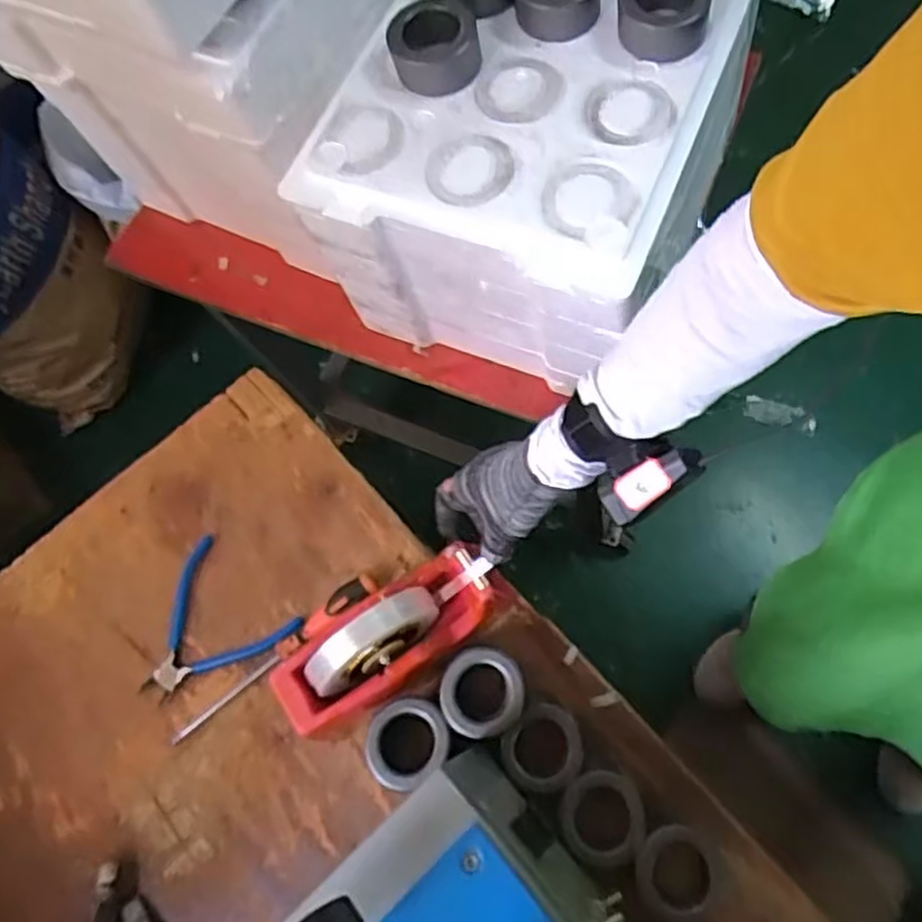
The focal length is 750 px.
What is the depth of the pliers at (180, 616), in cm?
70.1
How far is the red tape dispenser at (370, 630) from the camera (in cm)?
62.8
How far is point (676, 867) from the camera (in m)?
0.591
